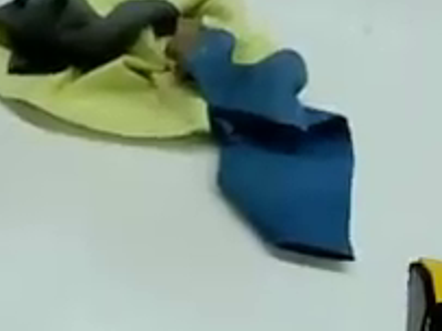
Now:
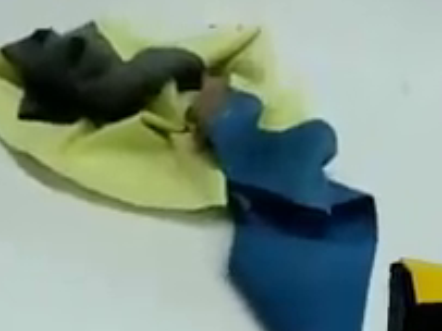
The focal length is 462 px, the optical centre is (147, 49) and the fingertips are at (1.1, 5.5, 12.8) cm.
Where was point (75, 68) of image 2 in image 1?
[59, 21]
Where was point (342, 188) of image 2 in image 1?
[317, 112]
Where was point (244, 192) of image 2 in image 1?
[226, 116]
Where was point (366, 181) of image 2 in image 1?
[338, 105]
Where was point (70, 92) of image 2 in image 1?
[56, 44]
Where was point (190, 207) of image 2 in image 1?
[175, 134]
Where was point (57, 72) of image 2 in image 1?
[42, 28]
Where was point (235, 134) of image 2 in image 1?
[212, 68]
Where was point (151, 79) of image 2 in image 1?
[129, 28]
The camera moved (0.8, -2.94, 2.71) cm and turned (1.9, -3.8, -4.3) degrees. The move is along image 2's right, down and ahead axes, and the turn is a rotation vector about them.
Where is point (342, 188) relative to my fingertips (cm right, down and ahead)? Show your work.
Same point in image 1: (317, 112)
Lens distortion: too large to triangulate
Depth ≈ 29.2 cm
Right of the camera ≈ 13.6 cm
Down from the camera ≈ 9.7 cm
From the fingertips = (right, down, depth) - fingertips = (13.6, 9.7, 29.2) - (1.1, 5.5, 12.8) = (12.5, 4.2, 16.4) cm
Between the fingers? no
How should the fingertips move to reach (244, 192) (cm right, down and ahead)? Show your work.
Same point in image 1: (226, 116)
Lens distortion: too large to triangulate
Depth ≈ 27.4 cm
Right of the camera ≈ 6.1 cm
Down from the camera ≈ 8.9 cm
From the fingertips = (right, down, depth) - fingertips = (6.1, 8.9, 27.4) - (1.1, 5.5, 12.8) = (5.0, 3.4, 14.6) cm
Between the fingers? no
